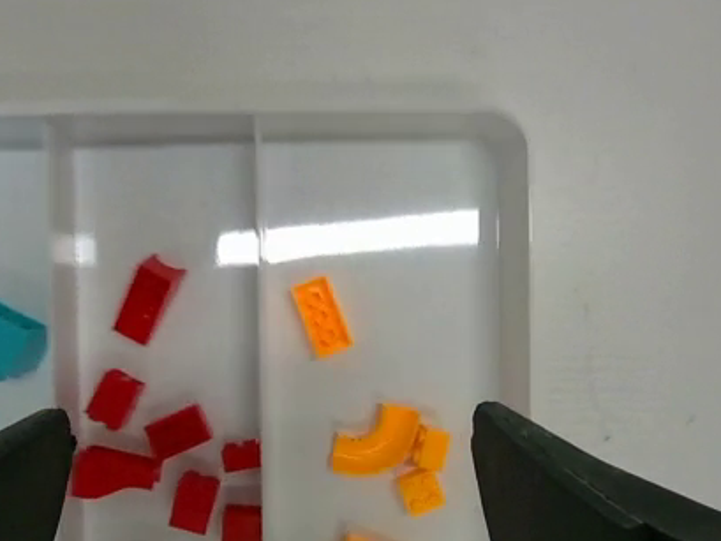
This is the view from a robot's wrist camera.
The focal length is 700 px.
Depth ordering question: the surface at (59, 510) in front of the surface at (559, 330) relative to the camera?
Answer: yes
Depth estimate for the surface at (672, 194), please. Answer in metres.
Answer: 0.311 m
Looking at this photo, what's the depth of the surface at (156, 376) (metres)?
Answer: 0.282 m
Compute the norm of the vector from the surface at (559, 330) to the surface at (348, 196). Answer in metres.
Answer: 0.106 m
